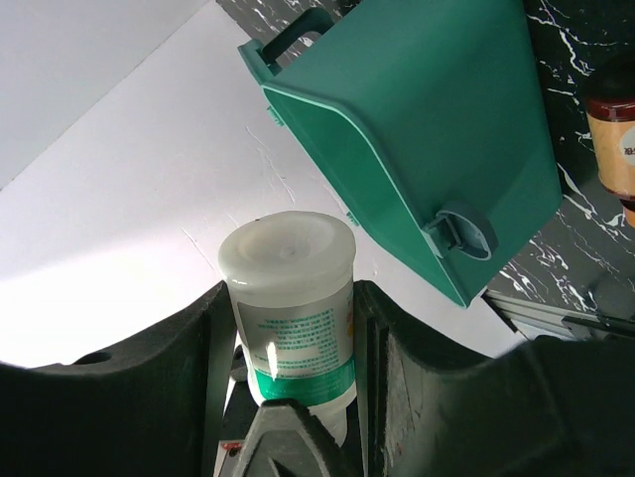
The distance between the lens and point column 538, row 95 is 25.6cm.
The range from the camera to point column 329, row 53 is 26.1cm.
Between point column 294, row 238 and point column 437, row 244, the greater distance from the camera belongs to point column 437, row 244.
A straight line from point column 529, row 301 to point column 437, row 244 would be 40.6cm long.
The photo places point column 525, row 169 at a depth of 27.6cm.
